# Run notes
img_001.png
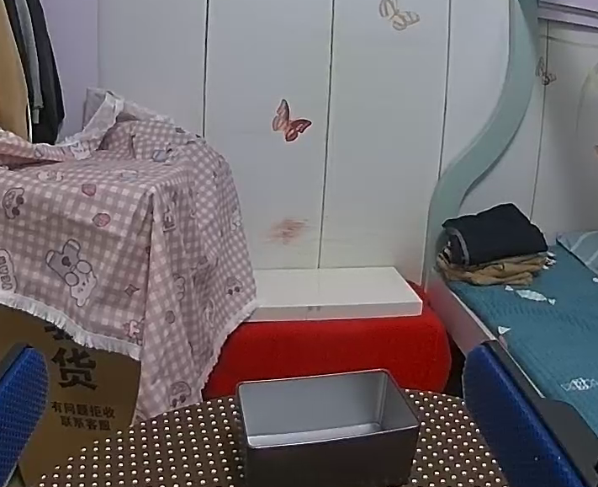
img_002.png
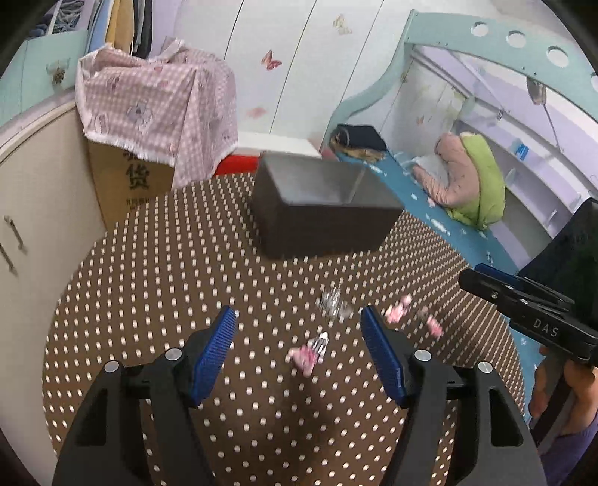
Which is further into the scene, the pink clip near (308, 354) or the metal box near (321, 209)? The more distant is the metal box.
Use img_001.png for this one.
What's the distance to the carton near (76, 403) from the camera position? The depth is 1.06 m.
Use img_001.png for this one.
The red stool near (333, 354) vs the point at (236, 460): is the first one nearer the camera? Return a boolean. false
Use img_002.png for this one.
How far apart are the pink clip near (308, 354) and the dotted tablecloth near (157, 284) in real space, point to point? I get 0.13 m.
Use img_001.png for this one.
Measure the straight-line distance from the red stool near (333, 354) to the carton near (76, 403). 0.75 m or so.
